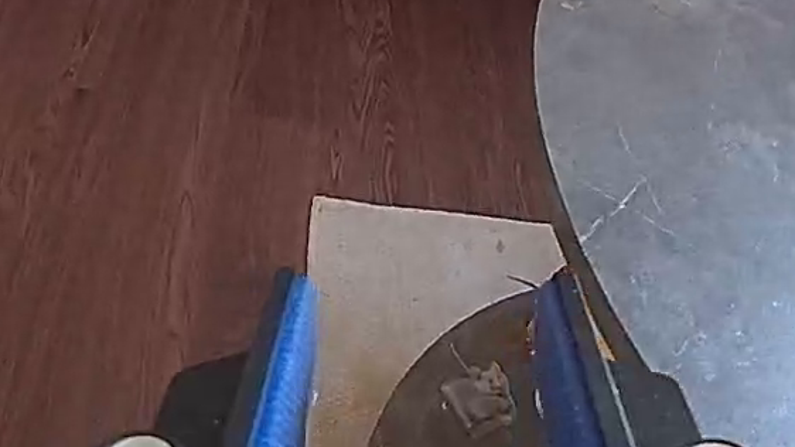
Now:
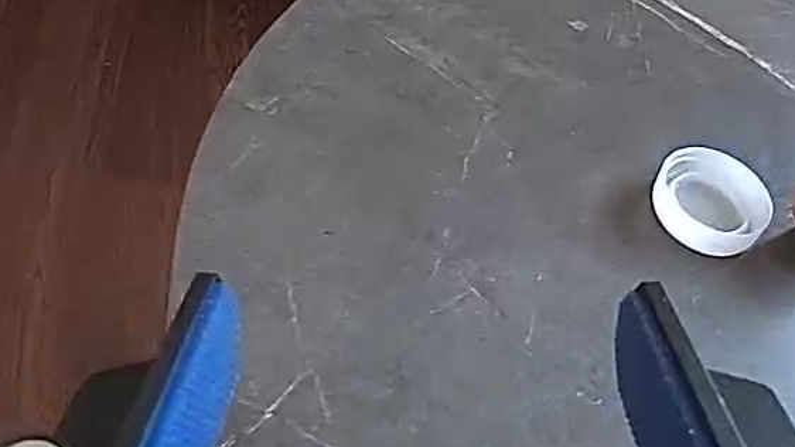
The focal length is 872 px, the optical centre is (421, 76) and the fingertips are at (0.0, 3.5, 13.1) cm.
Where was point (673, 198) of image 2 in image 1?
out of view
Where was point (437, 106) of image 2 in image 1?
[686, 25]
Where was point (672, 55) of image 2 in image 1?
out of view
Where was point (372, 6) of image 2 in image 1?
out of view
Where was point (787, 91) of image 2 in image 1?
out of view
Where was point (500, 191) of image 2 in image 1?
[742, 87]
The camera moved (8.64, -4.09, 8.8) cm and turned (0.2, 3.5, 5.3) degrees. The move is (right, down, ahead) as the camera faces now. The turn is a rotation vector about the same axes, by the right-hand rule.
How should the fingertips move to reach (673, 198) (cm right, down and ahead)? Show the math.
In image 1: out of view, so can't triangulate
Depth by eye ≈ 26.5 cm
Right of the camera ≈ 7.9 cm
Down from the camera ≈ 3.8 cm
Offset = (right, down, depth) - fingertips = (7.9, 3.8, 26.5) - (0.0, 3.5, 13.1) = (7.9, 0.3, 13.4) cm
Between the fingers? no
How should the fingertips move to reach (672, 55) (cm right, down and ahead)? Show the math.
In image 1: out of view, so can't triangulate
Depth by eye ≈ 34.3 cm
Right of the camera ≈ 10.2 cm
Down from the camera ≈ -0.8 cm
Offset = (right, down, depth) - fingertips = (10.2, -0.8, 34.3) - (0.0, 3.5, 13.1) = (10.2, -4.3, 21.2) cm
Between the fingers? no
